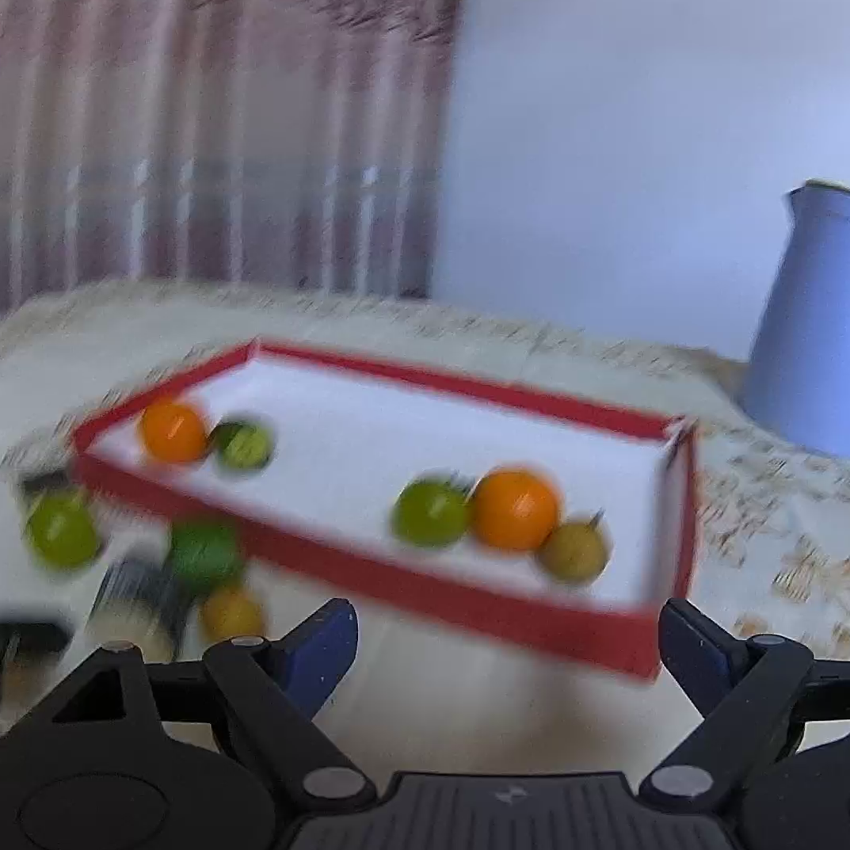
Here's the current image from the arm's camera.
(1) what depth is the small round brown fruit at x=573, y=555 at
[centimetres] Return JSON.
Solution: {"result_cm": 24.4}
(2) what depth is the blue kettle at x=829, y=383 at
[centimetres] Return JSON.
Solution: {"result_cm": 42.8}
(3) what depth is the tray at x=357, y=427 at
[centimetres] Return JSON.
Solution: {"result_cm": 35.8}
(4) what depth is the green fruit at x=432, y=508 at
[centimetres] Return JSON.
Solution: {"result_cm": 24.8}
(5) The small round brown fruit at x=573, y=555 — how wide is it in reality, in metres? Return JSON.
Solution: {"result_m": 0.030}
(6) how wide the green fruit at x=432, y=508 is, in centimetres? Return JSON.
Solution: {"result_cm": 3.4}
